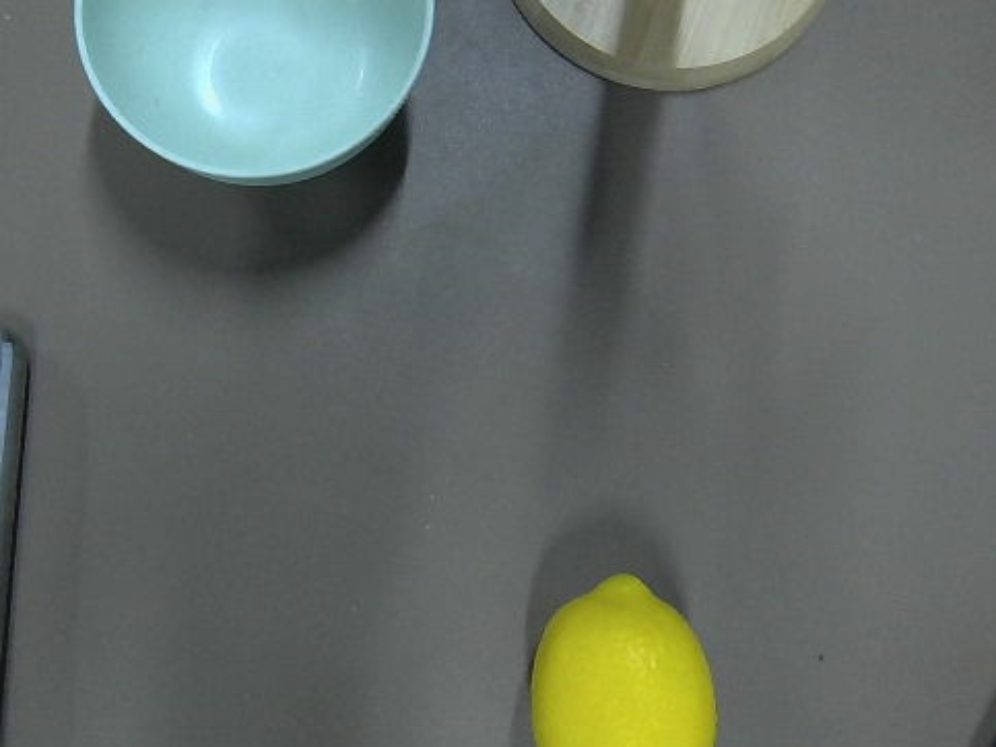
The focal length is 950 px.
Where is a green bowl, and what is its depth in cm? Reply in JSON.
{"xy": [250, 29], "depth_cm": 40.6}
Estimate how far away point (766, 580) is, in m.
0.38
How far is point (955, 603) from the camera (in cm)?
37.8
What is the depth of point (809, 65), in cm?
40.9
